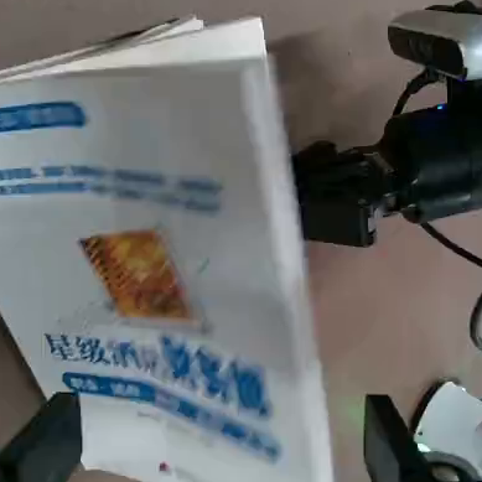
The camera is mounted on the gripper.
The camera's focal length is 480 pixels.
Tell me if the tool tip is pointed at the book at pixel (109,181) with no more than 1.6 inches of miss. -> No
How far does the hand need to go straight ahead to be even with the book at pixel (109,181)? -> Approximately 3.1 centimetres.
